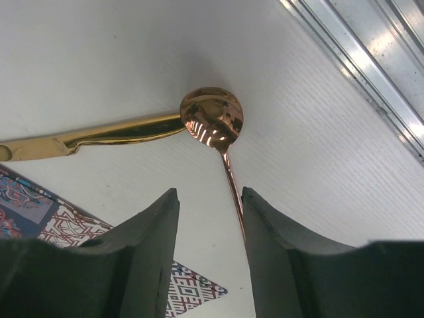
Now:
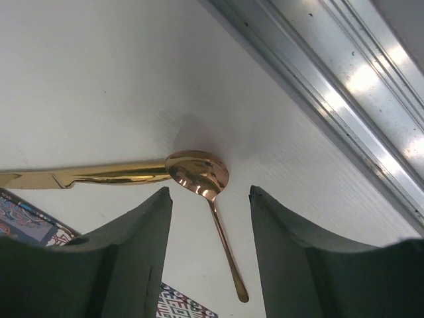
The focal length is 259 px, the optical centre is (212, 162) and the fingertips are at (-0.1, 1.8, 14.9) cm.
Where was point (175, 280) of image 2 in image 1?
[184, 255]
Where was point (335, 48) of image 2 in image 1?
out of view
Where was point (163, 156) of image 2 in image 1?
[175, 105]
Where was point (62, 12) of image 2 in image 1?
out of view
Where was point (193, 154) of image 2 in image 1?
[208, 91]
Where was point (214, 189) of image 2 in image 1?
[229, 136]
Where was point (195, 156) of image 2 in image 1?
[211, 92]
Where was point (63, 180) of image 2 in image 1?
[68, 145]
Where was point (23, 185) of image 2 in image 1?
[23, 156]
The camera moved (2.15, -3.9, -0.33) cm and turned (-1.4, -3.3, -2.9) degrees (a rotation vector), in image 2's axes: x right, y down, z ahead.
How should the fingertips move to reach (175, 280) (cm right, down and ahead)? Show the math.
In image 1: (184, 255)
Lens distortion: small
With the camera's turn undone = (184, 255) rotated by (1.4, 3.3, 2.9) degrees = (195, 246)
Disparity in y = 246 - 280 = -34 px
Pixels from centre = 246 - 162 = 84 px
Depth = (focal length * move down - pixels from centre * move ahead) / disparity = (259 * (-3.9) - 84 * (-0.33)) / (-34) = (-1010.1 - (-27.72)) / (-34) = -982.38 / (-34) = 28.9 cm
Right of the camera = (x - centre x) * depth / focal length = (175 - 212) * 28.9 / 259 = -4.1 cm
Down from the camera = (y - centre y) * depth / focal length = (280 - 162) * 28.9 / 259 = 13.2 cm
From the fingertips = (right, down, depth) - fingertips = (-4.1, 13.2, 28.9) - (-0.1, 1.8, 14.9) = (-4.0, 11.4, 14.0) cm
Between the fingers? no
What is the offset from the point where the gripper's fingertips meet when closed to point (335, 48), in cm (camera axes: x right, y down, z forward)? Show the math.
In image 1: out of view, so can't triangulate
Depth by eye: about 14.3 cm
Right of the camera = (x - centre x) * depth / focal length = (335 - 212) * 14.3 / 259 = 6.8 cm
Down from the camera = (y - centre y) * depth / focal length = (48 - 162) * 14.3 / 259 = -6.3 cm
From the fingertips = (right, down, depth) - fingertips = (6.8, -6.3, 14.3) - (-0.1, 1.8, 14.9) = (6.9, -8.1, -0.6) cm
Between the fingers? no
